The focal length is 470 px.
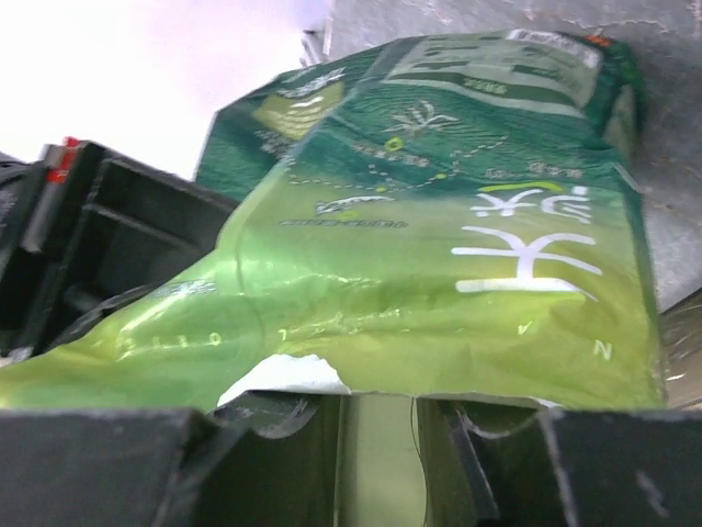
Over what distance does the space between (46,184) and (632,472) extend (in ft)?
0.740

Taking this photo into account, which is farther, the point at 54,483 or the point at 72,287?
the point at 72,287

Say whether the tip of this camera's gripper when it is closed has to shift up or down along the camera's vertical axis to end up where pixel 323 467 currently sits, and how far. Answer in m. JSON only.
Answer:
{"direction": "down", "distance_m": 0.020}

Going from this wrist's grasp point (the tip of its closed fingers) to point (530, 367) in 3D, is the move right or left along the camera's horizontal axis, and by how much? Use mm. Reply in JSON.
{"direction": "right", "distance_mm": 22}

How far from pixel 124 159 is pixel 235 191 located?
46 millimetres

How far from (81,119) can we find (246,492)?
29.47 inches

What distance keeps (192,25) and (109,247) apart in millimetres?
504

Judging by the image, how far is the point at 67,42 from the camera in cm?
58.0

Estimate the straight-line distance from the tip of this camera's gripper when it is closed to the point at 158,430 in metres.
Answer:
0.117

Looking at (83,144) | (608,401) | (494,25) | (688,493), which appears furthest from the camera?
(494,25)

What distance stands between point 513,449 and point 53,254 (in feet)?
0.685

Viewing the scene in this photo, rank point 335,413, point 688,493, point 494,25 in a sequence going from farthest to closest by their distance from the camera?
point 494,25
point 335,413
point 688,493

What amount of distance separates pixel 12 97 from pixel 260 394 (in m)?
0.702

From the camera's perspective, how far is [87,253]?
0.206 metres

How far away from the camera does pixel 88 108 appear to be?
65.9 cm

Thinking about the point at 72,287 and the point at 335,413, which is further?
the point at 72,287

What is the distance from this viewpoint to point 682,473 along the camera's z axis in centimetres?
3.0

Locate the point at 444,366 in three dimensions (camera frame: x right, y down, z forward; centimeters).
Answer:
(1.6, 1.8, 8.0)

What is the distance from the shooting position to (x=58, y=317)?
20.4cm

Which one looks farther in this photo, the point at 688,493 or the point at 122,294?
the point at 122,294

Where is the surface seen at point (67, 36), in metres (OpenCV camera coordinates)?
(-0.330, -0.265, 0.575)

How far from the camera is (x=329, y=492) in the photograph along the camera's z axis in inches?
3.83

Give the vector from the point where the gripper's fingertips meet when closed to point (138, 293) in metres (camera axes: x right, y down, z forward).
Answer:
(-0.096, -0.006, 0.051)

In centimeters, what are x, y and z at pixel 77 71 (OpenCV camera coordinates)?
(-34.0, -23.9, 61.3)

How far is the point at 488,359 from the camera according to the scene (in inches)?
3.19

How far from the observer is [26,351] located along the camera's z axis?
0.653 ft

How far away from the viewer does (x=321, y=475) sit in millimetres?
86
